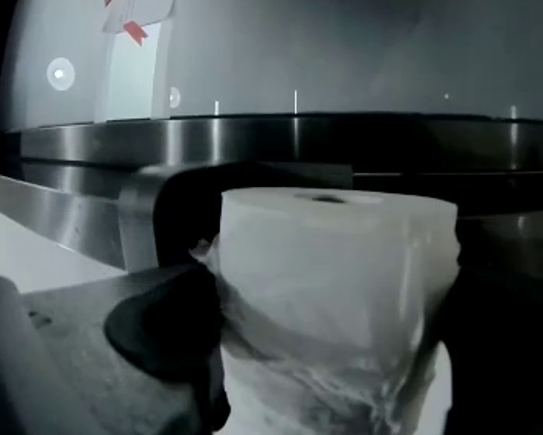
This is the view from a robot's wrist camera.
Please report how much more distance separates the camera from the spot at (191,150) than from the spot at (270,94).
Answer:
6.0 cm
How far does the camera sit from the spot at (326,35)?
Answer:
30.2 cm
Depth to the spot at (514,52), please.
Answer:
19.5 cm
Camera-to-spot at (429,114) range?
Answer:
28.8 cm
